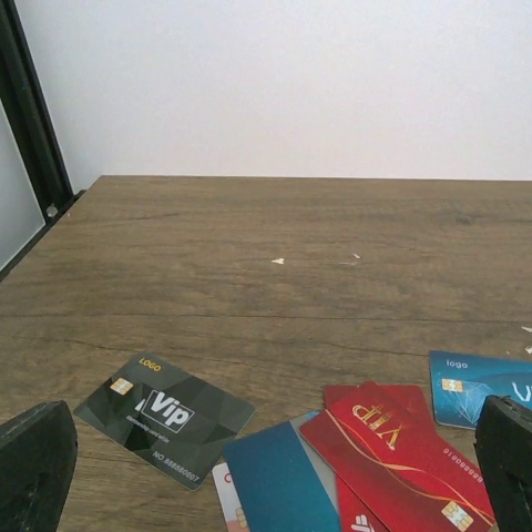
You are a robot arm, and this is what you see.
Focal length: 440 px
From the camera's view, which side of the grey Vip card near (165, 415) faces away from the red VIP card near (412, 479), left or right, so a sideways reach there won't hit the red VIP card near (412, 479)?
left
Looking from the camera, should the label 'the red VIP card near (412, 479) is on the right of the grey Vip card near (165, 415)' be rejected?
no
